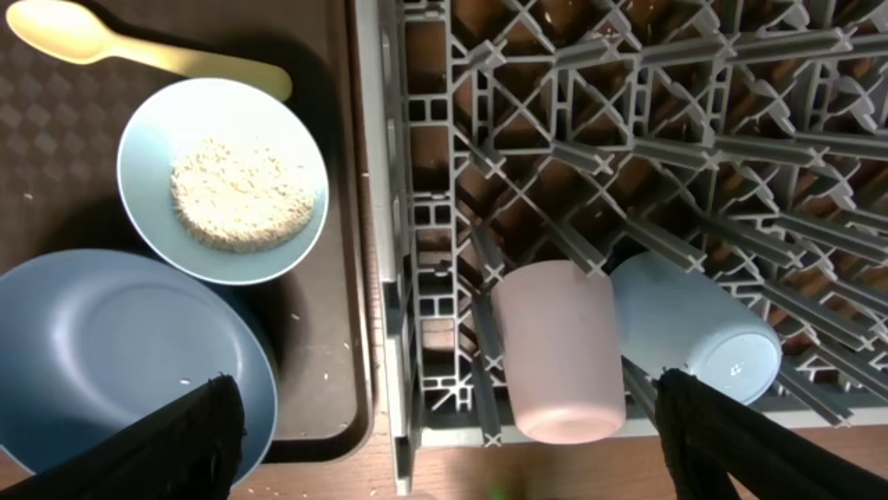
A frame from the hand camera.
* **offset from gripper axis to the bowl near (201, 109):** Left by 14.0 cm, up by 3.7 cm
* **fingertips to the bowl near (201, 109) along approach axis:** 19.8 cm
